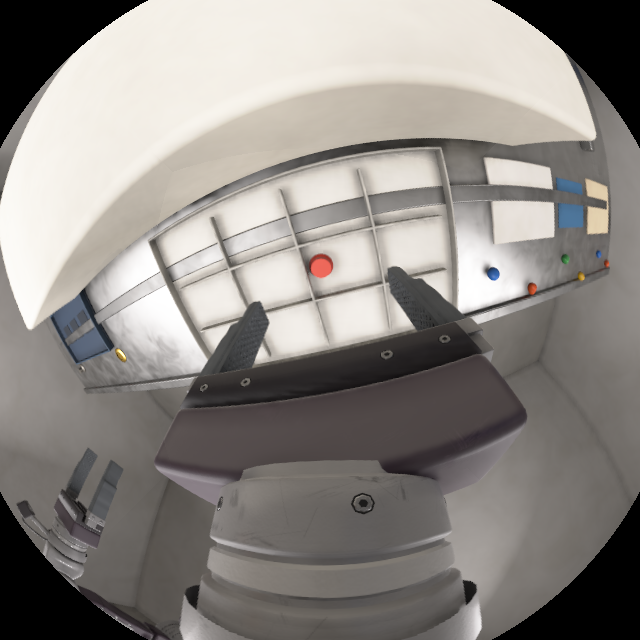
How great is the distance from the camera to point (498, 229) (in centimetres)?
27.3

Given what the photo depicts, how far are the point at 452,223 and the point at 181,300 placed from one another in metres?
0.47

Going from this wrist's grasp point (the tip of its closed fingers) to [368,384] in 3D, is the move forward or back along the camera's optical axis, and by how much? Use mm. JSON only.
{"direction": "back", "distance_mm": 125}

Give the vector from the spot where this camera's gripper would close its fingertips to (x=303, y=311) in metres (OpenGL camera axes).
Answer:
(-0.031, -0.006, -0.171)

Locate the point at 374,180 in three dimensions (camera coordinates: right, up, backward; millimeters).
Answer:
(76, 194, -255)

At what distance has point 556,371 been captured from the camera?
1.26m

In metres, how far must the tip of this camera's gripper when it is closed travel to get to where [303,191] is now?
0.18

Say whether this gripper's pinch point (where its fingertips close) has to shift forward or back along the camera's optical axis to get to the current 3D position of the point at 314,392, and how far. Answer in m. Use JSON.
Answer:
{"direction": "back", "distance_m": 0.122}

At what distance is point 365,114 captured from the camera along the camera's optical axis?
11.8cm

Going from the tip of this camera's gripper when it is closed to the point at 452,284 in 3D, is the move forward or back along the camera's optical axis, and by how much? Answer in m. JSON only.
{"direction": "forward", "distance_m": 0.141}

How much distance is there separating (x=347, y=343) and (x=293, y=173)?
11.38 inches

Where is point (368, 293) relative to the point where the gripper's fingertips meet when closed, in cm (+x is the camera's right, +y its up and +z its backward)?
(7.2, 2.2, -15.5)

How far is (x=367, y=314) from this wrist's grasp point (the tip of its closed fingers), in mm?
188

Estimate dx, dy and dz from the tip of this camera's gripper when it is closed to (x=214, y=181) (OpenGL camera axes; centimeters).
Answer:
(-12.5, 13.8, -1.0)

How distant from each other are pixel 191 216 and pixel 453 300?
0.45 metres

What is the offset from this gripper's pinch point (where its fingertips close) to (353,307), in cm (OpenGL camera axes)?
(5.0, 0.0, -16.7)

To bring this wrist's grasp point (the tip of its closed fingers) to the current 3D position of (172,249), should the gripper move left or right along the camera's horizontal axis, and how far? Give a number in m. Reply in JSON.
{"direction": "left", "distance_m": 0.254}

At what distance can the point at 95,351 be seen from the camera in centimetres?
42.7

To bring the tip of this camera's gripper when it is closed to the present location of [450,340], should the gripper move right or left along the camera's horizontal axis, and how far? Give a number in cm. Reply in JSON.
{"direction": "right", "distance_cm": 3.8}

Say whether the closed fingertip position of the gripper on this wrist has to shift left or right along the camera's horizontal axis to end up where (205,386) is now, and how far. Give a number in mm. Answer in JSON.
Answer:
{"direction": "left", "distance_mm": 51}
